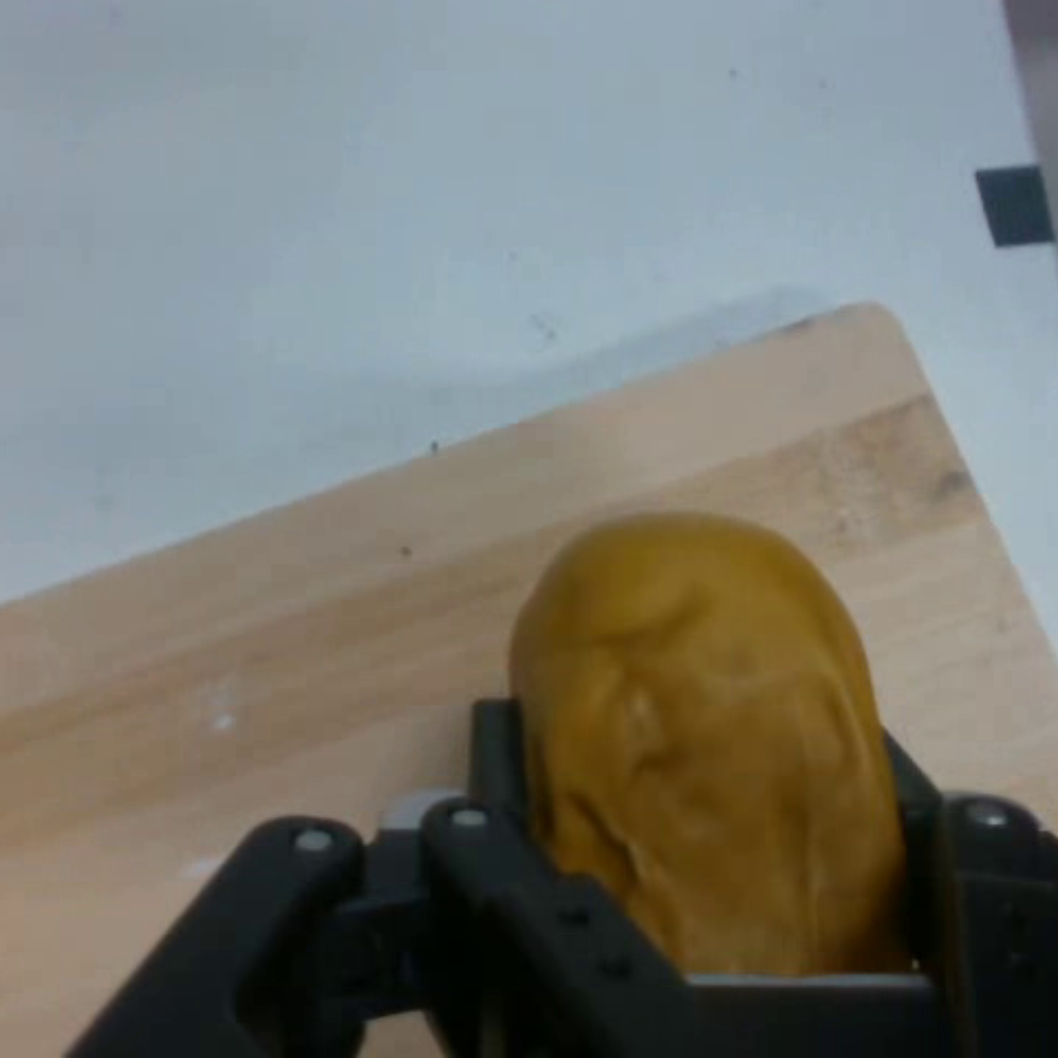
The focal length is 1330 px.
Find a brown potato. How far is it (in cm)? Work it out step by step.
Pixel: (708, 741)
Edge pixels: (527, 781), (880, 726)
Apparent size = √((880 - 527)² + (781 - 726)²) = 357 px
Physical size ≈ 4.0 cm
Depth = focal length × physical size / apparent size = 1330 × 4.0 / 357 = 14.9 cm
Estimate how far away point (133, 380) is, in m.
0.268
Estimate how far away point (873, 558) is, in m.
0.254
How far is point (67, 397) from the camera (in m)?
0.267
